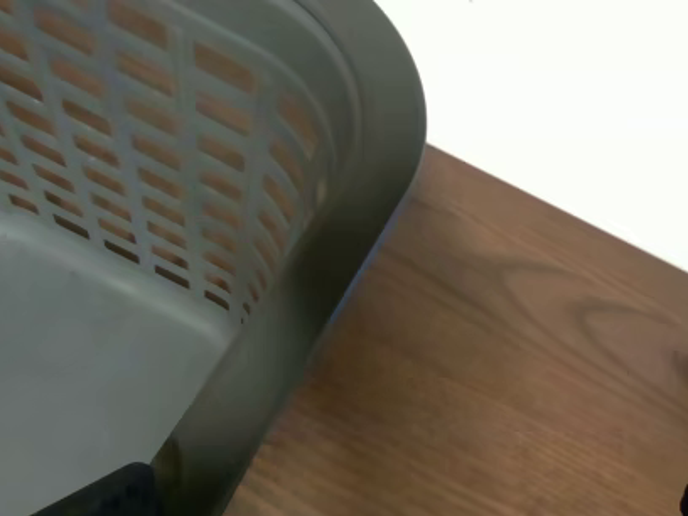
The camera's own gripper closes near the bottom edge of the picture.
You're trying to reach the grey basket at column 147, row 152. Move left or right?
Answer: left
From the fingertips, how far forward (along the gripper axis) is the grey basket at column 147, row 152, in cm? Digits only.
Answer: 19.3
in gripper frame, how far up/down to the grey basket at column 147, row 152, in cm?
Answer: up by 2.3
